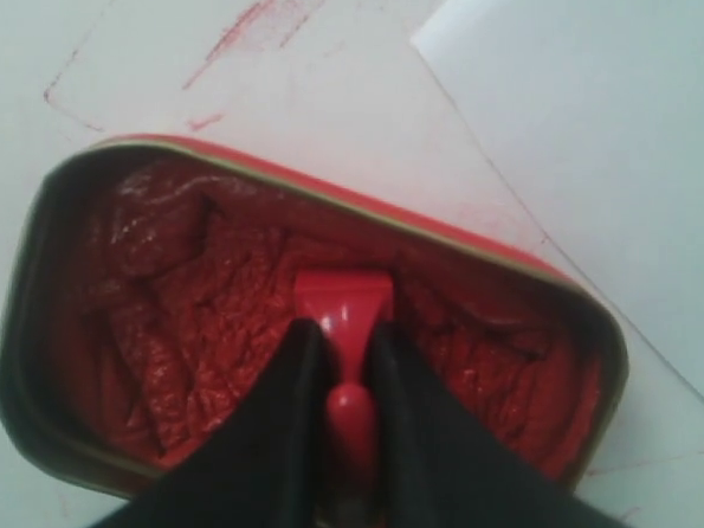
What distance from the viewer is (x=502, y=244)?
0.13m

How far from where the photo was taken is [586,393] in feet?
0.43

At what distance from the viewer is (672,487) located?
155 mm

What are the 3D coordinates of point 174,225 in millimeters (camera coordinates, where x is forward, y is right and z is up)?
(127, -39, 8)

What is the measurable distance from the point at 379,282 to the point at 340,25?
0.177 feet

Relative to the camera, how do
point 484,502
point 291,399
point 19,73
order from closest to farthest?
point 484,502 → point 291,399 → point 19,73

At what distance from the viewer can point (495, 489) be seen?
0.221 ft

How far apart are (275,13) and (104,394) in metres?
0.10

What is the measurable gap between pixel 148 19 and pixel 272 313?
68mm

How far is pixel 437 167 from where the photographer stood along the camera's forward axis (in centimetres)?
12.9

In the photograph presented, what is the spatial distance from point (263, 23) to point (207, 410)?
88mm

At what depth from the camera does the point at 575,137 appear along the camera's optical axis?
12.7 cm

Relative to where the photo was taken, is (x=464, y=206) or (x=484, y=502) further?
(x=464, y=206)

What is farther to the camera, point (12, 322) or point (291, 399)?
point (12, 322)

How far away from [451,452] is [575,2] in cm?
9.5

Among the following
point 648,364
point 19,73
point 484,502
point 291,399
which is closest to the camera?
point 484,502

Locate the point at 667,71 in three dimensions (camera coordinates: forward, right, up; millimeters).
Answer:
(123, 67, 41)

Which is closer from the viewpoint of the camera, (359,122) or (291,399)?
(291,399)

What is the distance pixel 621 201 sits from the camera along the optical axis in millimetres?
132

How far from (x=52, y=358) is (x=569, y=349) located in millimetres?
118

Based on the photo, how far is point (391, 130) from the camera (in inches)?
4.96

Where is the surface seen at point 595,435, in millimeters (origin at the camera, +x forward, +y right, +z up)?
(133, 54, -38)

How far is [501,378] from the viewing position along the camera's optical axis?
13.6cm
